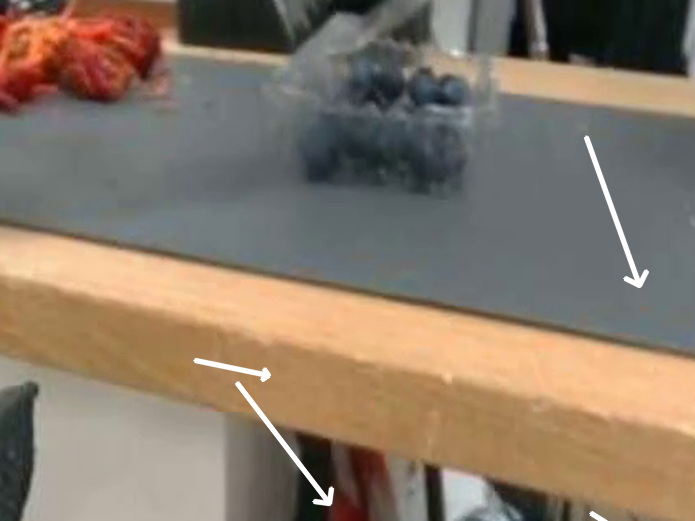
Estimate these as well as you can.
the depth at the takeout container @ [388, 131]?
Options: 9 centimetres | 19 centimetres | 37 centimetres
37 centimetres

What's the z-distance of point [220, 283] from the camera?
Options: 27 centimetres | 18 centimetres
27 centimetres

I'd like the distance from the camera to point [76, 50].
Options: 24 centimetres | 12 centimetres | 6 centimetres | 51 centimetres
51 centimetres

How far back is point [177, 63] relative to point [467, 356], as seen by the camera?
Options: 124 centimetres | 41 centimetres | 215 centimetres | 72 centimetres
41 centimetres

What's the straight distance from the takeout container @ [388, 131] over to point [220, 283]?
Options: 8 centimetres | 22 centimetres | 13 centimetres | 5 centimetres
13 centimetres

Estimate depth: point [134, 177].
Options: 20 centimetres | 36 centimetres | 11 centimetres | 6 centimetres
36 centimetres

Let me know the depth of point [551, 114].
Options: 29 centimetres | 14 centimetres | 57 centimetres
57 centimetres

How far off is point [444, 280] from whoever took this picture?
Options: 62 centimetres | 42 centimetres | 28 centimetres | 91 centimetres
28 centimetres

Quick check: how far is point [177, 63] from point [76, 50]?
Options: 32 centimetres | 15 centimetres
15 centimetres

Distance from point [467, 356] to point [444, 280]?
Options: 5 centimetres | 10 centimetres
5 centimetres

